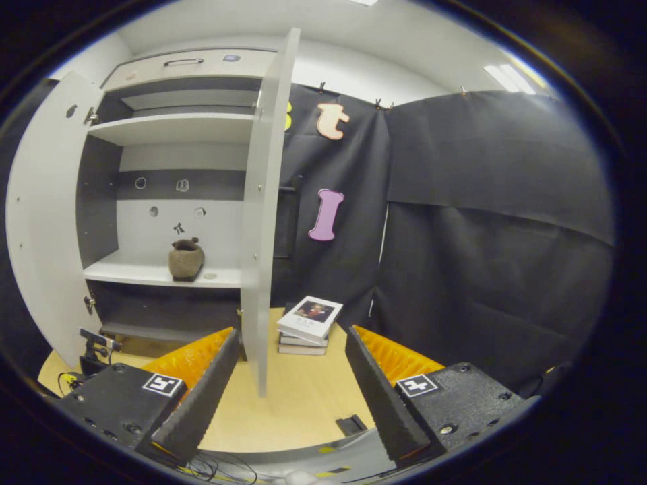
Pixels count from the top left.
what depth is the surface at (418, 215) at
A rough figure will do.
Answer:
1064mm
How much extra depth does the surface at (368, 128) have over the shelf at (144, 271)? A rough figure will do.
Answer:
717mm
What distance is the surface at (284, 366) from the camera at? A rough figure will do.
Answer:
569mm
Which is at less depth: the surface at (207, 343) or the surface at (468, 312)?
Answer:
the surface at (207, 343)
